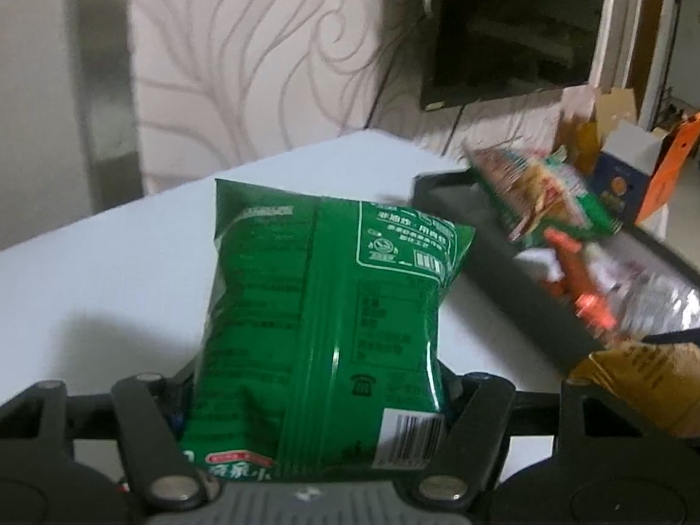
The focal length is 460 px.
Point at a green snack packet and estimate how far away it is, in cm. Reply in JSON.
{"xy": [318, 370], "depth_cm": 10.1}
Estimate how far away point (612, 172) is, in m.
1.21
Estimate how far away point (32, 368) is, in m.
0.22
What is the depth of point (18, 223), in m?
0.38
